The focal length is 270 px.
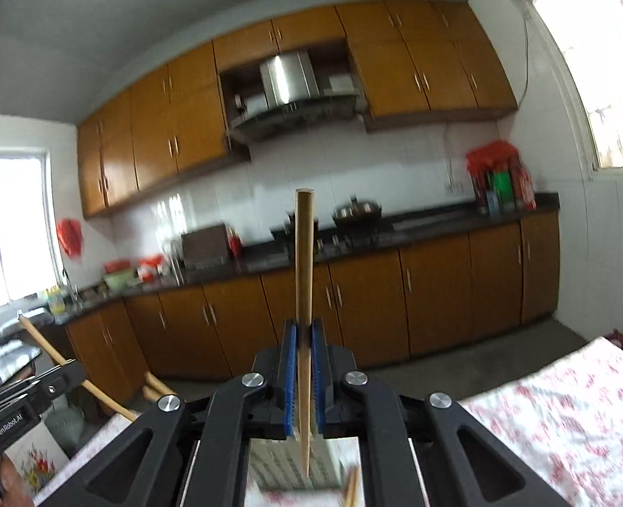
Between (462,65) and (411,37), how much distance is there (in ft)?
1.233

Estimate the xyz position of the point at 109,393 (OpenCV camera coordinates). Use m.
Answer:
(-1.308, 0.907, 1.210)

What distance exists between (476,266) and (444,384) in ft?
2.111

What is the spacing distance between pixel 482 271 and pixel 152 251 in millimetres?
2495

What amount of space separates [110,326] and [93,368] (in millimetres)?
335

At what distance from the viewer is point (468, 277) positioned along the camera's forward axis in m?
1.289

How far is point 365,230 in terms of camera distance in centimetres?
158.5

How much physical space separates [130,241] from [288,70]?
6.576ft

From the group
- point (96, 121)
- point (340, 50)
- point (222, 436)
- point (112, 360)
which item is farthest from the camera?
point (96, 121)

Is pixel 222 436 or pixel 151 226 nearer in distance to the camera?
pixel 222 436

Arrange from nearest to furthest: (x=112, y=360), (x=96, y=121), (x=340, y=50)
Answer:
1. (x=112, y=360)
2. (x=340, y=50)
3. (x=96, y=121)

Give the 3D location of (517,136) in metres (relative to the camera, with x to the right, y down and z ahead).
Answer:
(1.472, -0.838, 1.382)

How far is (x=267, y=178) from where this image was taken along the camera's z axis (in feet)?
6.188

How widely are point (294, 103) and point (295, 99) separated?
22mm

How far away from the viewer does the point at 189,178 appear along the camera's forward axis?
1.820 meters

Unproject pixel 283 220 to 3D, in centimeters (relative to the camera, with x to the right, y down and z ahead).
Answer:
(-20.1, -23.3, 191.9)

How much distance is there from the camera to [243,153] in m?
1.741

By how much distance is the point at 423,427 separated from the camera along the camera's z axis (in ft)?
0.202

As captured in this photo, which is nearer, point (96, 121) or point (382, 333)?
point (382, 333)

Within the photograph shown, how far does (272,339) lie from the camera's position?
147.5 centimetres

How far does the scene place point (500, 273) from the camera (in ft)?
4.127

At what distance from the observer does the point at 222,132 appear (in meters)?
1.501
